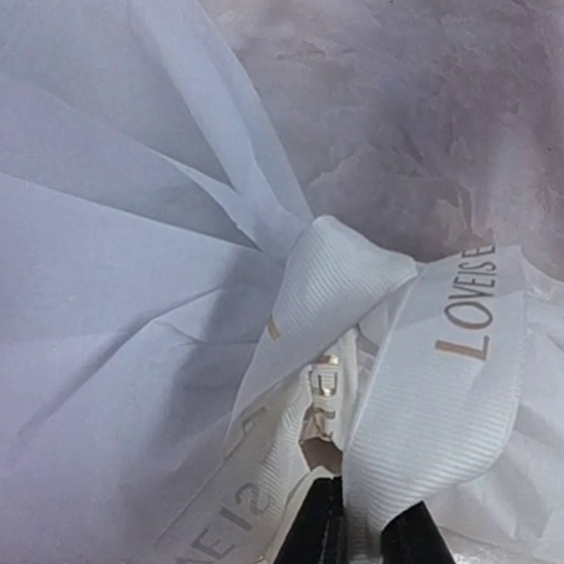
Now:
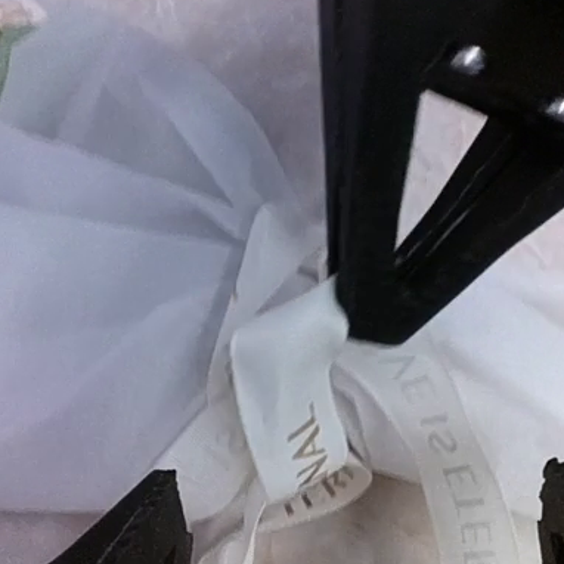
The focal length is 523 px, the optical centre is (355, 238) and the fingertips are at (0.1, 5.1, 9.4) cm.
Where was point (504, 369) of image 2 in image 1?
[562, 425]
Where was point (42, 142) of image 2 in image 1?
out of view
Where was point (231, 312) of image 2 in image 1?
[264, 347]
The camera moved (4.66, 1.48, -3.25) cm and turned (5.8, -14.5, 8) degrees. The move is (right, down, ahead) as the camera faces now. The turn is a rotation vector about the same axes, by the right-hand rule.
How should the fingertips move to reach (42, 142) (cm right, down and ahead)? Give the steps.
In image 1: out of view, so can't triangulate
Estimated depth ≈ 15.5 cm
Right of the camera ≈ -10.8 cm
Down from the camera ≈ -3.3 cm
Offset = (right, down, depth) - fingertips = (-10.8, -3.3, 15.5) - (0.1, 5.1, 9.4) = (-10.9, -8.4, 6.1) cm
Between the fingers? no
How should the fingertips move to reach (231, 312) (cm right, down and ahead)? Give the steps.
In image 1: (264, 347)
Lens distortion: small
Without the rotation = (264, 347) rotated by (-5.8, 14.5, -8) degrees = (417, 405)
Shift in x = 417 - 231 = 186 px
Pixels from centre = 417 - 355 = 62 px
Depth = (focal length · move right - pixels from centre · move ahead) / shift = (523 · 4.66 - 62 · (-3.25)) / 186 = (2437.18 - (-201.5)) / 186 = 2638.68 / 186 = 14.2 cm
Right of the camera ≈ -3.5 cm
Down from the camera ≈ 2.1 cm
Offset = (right, down, depth) - fingertips = (-3.5, 2.1, 14.2) - (0.1, 5.1, 9.4) = (-3.6, -3.0, 4.8) cm
Between the fingers? no
